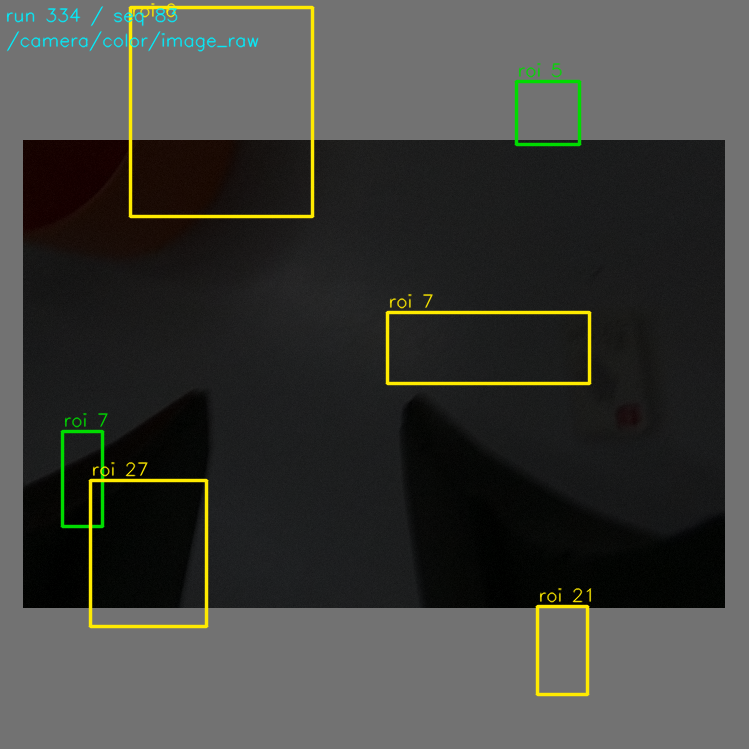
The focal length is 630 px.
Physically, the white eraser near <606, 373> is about 5 cm in length.
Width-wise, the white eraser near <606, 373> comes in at 3 cm.
